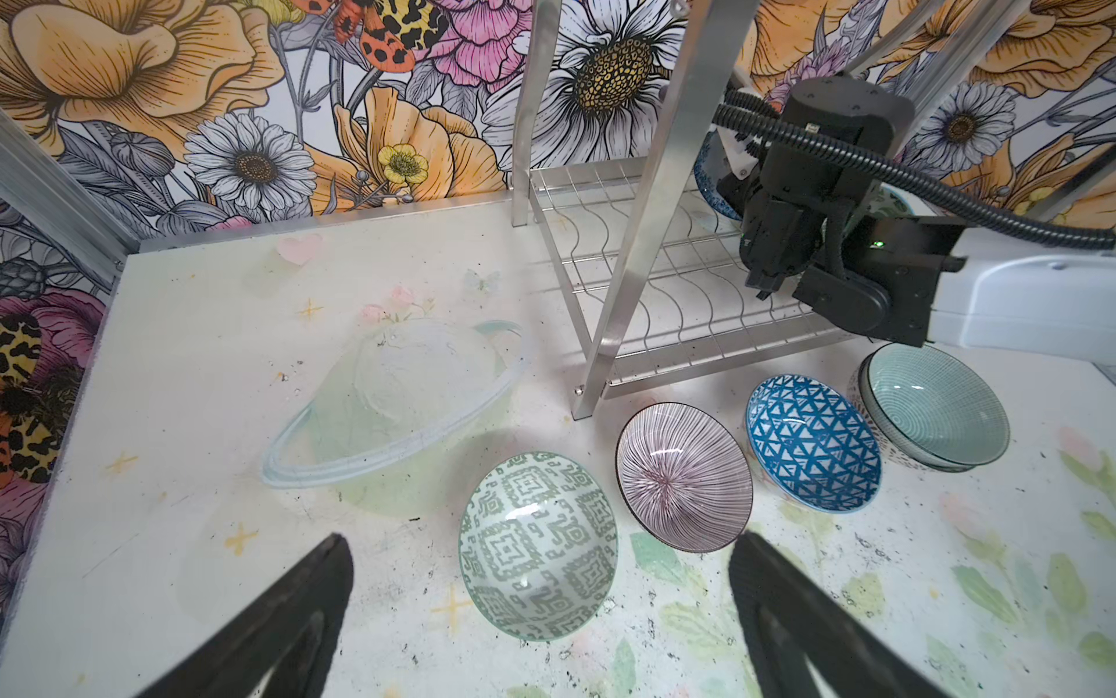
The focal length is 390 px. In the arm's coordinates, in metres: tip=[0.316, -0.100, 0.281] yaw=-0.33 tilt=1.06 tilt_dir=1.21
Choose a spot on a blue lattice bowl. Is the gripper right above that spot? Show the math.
Blue lattice bowl: pixel (812, 441)
Where the gripper would land: (522, 601)
Gap right in the image ~ 0.281 m
Gap up in the image ~ 0.123 m
Image right, in the arm's axes = (cos(yaw), sin(yaw)) = (cos(-0.33), sin(-0.33)) = (0.946, -0.324)
Image up, in the arm's axes = (-sin(yaw), cos(yaw)) = (0.324, 0.946)
Move = gap right * image right + gap up * image up = 0.281 * (0.946, -0.324) + 0.123 * (0.324, 0.946) = (0.306, 0.025) m
New position = tip + move = (0.316, -0.100) + (0.306, 0.025) = (0.622, -0.075) m
Length of the move = sqrt(0.306**2 + 0.025**2) = 0.307 m
Lined up (within 0.02 m)? 0.307 >= 0.02, so no
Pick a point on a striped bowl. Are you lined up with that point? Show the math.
Striped bowl: pixel (682, 477)
Where the gripper would land: (522, 601)
Gap right in the image ~ 0.145 m
Gap up in the image ~ 0.090 m
Image right, in the arm's axes = (cos(yaw), sin(yaw)) = (cos(-0.33), sin(-0.33)) = (0.946, -0.324)
Image up, in the arm's axes = (-sin(yaw), cos(yaw)) = (0.324, 0.946)
Move = gap right * image right + gap up * image up = 0.145 * (0.946, -0.324) + 0.090 * (0.324, 0.946) = (0.166, 0.038) m
New position = tip + move = (0.316, -0.100) + (0.166, 0.038) = (0.482, -0.062) m
Length of the move = sqrt(0.166**2 + 0.038**2) = 0.170 m
Lined up (within 0.02 m)? 0.170 >= 0.02, so no
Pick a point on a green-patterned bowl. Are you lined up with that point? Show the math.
Green-patterned bowl: pixel (538, 544)
Where the gripper would land: (522, 601)
Gap right in the image ~ 0.013 m
Gap up in the image ~ 0.039 m
Image right, in the arm's axes = (cos(yaw), sin(yaw)) = (cos(-0.33), sin(-0.33)) = (0.946, -0.324)
Image up, in the arm's axes = (-sin(yaw), cos(yaw)) = (0.324, 0.946)
Move = gap right * image right + gap up * image up = 0.013 * (0.946, -0.324) + 0.039 * (0.324, 0.946) = (0.025, 0.033) m
New position = tip + move = (0.316, -0.100) + (0.025, 0.033) = (0.341, -0.067) m
Length of the move = sqrt(0.025**2 + 0.033**2) = 0.041 m
Lined up (within 0.02 m)? 0.041 >= 0.02, so no
